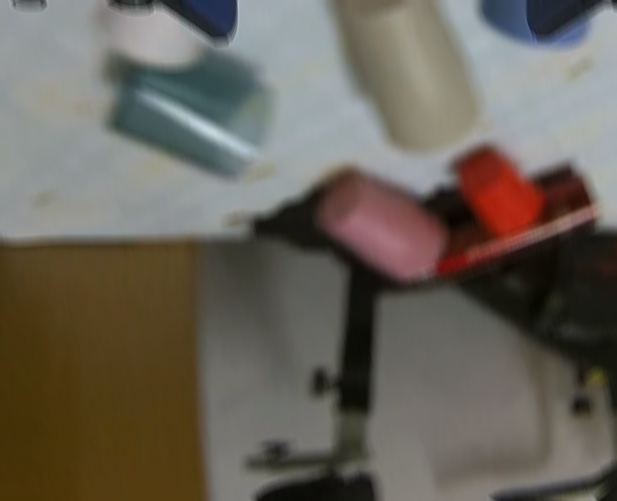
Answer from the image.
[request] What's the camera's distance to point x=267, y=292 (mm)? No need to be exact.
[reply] ~1186 millimeters.
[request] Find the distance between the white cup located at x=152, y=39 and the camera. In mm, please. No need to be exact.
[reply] ~218 millimeters.
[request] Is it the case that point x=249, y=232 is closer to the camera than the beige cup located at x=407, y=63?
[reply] No.
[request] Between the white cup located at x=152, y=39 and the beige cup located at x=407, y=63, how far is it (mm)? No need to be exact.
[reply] ~137 millimeters.
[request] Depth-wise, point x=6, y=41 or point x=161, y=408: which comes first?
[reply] Point x=6, y=41.
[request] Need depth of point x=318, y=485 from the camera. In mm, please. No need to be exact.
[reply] ~692 millimeters.
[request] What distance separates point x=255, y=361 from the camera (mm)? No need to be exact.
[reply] ~1105 millimeters.
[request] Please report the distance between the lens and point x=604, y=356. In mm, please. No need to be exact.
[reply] ~899 millimeters.
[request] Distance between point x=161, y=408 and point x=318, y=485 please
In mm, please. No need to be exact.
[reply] ~350 millimeters.
